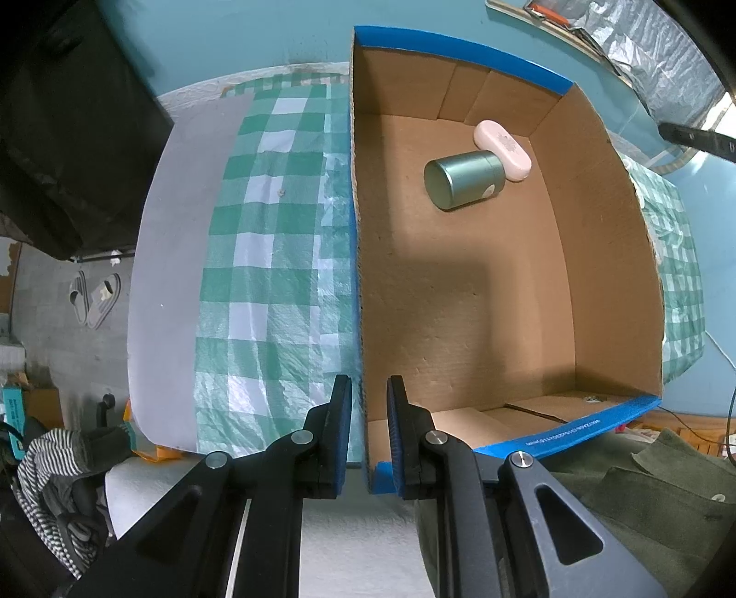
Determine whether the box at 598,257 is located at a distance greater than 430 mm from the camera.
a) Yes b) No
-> b)
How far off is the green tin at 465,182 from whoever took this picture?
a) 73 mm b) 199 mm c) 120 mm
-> b)
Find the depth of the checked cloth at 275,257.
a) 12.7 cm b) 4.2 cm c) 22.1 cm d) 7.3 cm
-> c)
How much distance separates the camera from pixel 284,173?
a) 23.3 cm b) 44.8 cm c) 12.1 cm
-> a)
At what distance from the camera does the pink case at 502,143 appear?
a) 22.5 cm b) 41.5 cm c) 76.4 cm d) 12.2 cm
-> a)
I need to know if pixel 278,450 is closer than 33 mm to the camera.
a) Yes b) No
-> b)
